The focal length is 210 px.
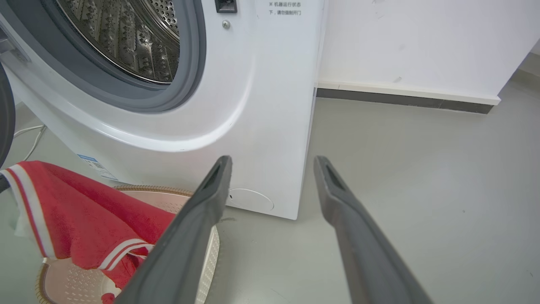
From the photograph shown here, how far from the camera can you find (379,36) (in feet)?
2.287

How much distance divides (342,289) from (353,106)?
68.0cm

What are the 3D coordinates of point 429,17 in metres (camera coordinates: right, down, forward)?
(0.498, -0.410, 0.618)

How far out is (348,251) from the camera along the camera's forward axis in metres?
0.070

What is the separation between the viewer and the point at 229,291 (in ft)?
1.469

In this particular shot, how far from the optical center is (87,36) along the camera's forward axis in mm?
397

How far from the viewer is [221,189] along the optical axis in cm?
9.1

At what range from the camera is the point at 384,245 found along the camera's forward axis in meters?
0.064

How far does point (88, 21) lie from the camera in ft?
1.325

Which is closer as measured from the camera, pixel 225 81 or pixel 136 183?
pixel 225 81

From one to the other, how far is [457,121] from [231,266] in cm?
92.9

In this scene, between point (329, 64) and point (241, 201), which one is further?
point (329, 64)

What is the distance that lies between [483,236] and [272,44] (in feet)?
2.208

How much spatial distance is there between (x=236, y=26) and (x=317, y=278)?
50.2cm

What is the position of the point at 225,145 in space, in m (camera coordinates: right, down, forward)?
(-0.075, -0.008, 0.354)

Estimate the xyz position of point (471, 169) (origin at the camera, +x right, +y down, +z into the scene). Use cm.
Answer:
(62.3, 6.1, 61.5)

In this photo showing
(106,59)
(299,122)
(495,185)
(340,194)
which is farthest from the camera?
(495,185)

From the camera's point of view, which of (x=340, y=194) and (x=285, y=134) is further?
(x=285, y=134)

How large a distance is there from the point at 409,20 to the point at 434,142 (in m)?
0.410

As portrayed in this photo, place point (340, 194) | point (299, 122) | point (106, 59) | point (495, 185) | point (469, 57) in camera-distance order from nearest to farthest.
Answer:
point (340, 194), point (299, 122), point (106, 59), point (495, 185), point (469, 57)

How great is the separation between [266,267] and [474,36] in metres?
0.920

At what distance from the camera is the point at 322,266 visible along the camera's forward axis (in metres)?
0.472

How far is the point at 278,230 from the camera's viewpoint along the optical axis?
0.536 m
